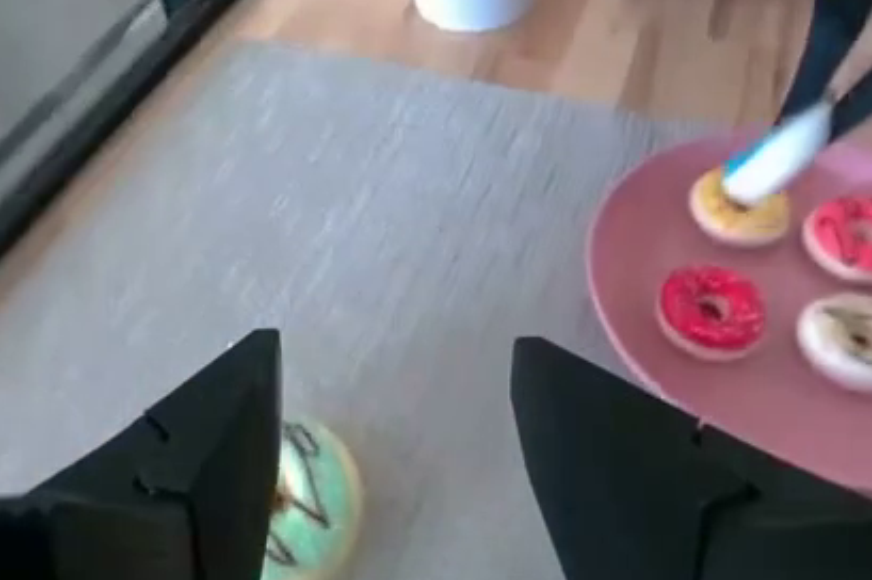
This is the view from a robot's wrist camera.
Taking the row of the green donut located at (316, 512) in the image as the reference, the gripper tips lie above it.
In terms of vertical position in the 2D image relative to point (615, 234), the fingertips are further down.
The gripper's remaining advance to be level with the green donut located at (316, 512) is 13.2 centimetres.
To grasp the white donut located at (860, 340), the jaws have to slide right.
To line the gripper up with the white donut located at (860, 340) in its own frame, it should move 22.3 centimetres to the right and 9.1 centimetres down.
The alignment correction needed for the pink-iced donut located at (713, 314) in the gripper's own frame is 16.5 centimetres to the right and 8.7 centimetres down.
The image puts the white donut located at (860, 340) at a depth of 30.9 centimetres.
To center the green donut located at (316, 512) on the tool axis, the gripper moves 2.1 centimetres to the left and 14.4 centimetres down.
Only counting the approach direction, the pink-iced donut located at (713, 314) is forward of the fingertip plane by 20.0 centimetres.
